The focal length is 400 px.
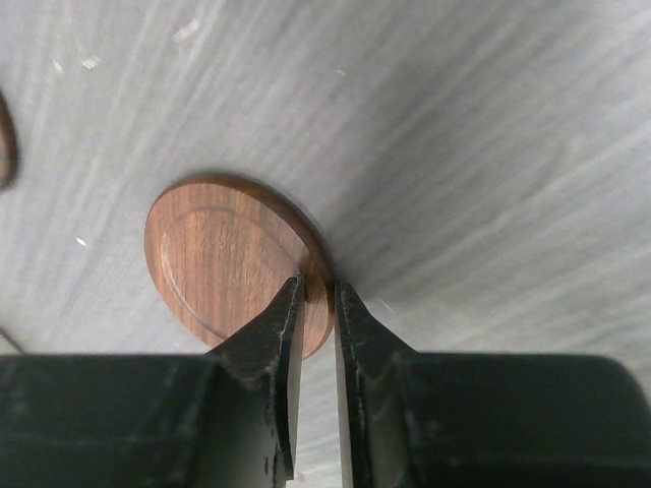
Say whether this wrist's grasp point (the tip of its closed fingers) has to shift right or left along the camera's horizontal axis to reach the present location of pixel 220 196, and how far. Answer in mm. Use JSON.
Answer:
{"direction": "left", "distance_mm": 36}

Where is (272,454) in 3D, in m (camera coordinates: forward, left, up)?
(0.071, 0.010, -0.038)

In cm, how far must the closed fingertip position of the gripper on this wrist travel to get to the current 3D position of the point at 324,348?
3.2

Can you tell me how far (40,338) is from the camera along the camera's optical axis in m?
0.274

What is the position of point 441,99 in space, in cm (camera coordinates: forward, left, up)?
(10.6, -3.1, 3.9)

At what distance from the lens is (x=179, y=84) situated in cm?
13.6

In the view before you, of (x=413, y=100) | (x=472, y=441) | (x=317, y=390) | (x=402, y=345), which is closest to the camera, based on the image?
(x=472, y=441)

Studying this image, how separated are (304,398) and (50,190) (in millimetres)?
159

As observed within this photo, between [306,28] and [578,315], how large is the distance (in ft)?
0.379

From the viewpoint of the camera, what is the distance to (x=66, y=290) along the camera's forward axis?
23.0cm

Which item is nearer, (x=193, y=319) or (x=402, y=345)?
(x=402, y=345)

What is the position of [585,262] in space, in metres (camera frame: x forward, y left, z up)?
(0.111, -0.073, -0.005)

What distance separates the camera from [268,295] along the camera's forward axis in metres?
0.158

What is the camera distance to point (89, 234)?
19.6 centimetres

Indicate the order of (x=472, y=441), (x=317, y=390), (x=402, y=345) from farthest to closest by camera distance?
1. (x=317, y=390)
2. (x=402, y=345)
3. (x=472, y=441)

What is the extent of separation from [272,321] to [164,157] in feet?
0.293

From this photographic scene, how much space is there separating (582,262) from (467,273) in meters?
0.032

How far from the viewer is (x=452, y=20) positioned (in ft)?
0.318

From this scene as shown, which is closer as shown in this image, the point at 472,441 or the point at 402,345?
the point at 472,441

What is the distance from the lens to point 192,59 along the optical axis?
5.10 inches

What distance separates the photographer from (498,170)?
0.356 feet

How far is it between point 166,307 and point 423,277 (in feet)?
0.435

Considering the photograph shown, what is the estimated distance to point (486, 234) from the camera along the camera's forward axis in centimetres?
11.8

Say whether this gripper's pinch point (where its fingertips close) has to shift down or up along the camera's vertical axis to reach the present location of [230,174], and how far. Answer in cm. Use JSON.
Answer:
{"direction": "up", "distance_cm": 4.3}

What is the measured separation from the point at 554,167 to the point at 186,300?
0.498 feet

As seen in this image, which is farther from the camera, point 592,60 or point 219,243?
point 219,243

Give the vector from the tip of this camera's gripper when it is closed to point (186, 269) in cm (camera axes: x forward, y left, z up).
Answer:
(2.1, 5.7, 0.7)
